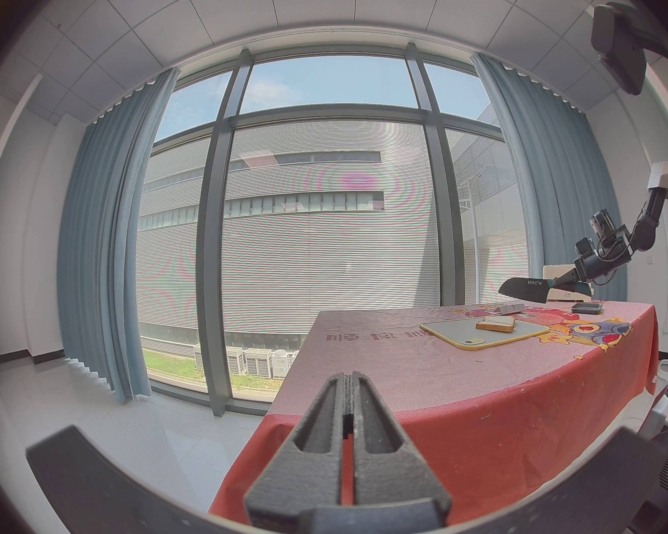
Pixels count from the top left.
Find the distance between the spot at pixel [420, 246] and the camera. No need to be exact. Answer in a sentence. The spot at pixel [420, 246] sits about 115cm away.
depth from camera for the spot at pixel [428, 280]
No need to be exact. Answer in a sentence. Its depth is about 114cm.
How far does the spot at pixel [220, 112] lie from the point of view of this shot? No need to be exact. Tell me briefly. Somewhere near 109cm.
Need depth of the spot at pixel [462, 282] from the camera. No need to be exact. Tell me briefly. Looks like 97cm.
What's the z-distance of the spot at pixel [191, 253] from the camera? No need to be exact. Answer in a sentence. I'd say 116cm.
does the spot at pixel [328, 232] sit further than 300cm away from the lens no
Is the spot at pixel [218, 289] in excess of 200cm from the lens? no
How far from the spot at pixel [420, 246] is the spot at pixel [220, 112]? No need to be exact. Tell me briefly. ~165cm
